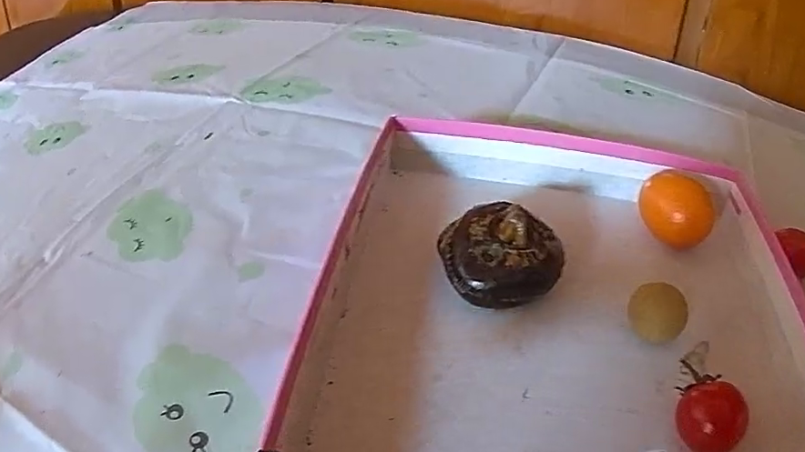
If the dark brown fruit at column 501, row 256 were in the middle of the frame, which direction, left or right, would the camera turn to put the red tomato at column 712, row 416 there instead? right
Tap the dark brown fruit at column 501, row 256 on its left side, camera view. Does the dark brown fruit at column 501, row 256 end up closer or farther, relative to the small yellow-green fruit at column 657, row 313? closer
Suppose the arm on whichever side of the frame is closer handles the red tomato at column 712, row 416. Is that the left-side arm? no
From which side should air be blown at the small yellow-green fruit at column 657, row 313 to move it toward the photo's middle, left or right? right
